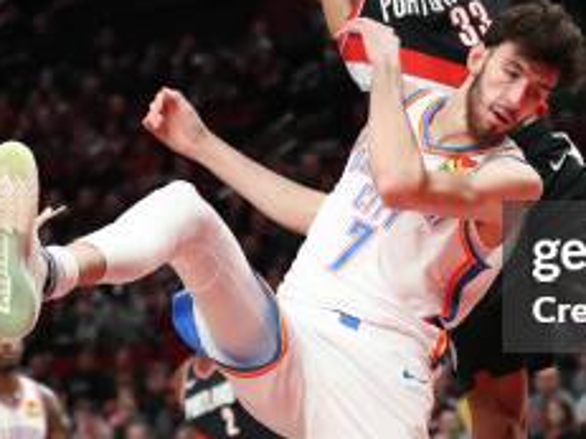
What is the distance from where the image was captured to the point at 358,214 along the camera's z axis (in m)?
6.49

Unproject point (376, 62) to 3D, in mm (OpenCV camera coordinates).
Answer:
(223, -419, 6025)

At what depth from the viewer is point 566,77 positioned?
6183mm

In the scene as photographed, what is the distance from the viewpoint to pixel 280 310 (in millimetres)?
6389

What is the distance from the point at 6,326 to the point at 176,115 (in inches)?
40.2

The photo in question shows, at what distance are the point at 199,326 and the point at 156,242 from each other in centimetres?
41

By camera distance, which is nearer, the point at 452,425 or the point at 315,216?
the point at 315,216

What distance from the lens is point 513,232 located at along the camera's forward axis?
916 cm

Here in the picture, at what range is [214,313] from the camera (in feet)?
20.3

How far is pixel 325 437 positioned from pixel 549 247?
5764 millimetres

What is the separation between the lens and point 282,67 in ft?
78.1

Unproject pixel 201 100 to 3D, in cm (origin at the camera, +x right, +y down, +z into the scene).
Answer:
(-97, -126, 2398)

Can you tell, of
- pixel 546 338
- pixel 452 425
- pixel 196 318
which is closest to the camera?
pixel 196 318

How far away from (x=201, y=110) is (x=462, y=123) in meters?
17.5

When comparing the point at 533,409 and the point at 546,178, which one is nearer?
the point at 546,178

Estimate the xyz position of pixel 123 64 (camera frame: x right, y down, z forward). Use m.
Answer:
(-1.94, -1.77, 25.91)

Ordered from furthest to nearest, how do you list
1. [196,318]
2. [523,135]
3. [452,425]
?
[452,425] → [523,135] → [196,318]

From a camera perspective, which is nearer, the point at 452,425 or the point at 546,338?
the point at 546,338

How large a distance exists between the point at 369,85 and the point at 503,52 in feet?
1.93

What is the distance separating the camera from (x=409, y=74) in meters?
7.26

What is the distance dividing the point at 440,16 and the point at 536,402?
7.38m

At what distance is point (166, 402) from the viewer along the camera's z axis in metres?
17.3

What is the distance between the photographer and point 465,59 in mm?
7235
